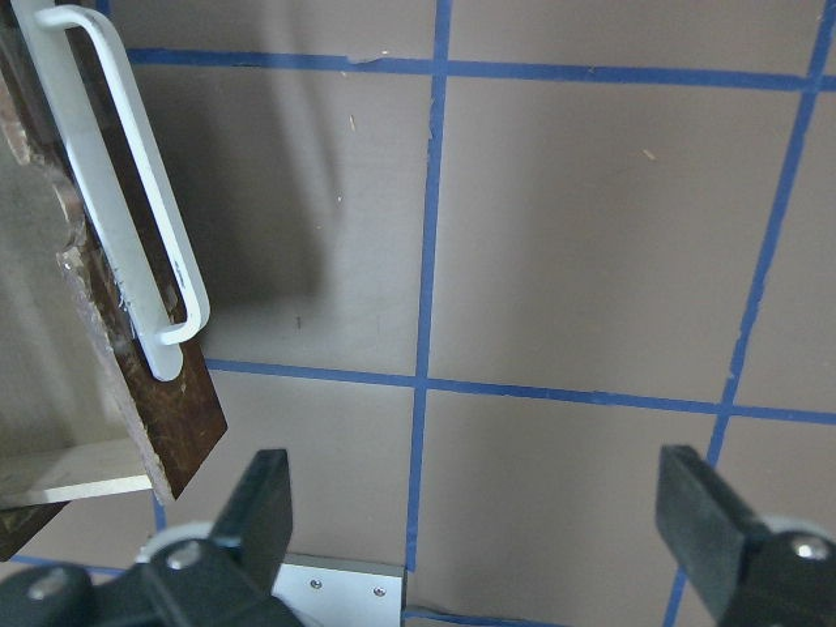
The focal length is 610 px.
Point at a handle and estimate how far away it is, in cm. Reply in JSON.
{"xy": [42, 20], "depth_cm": 27.2}
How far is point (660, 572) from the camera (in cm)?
53.8
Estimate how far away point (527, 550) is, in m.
0.54
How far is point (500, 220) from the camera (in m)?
0.44
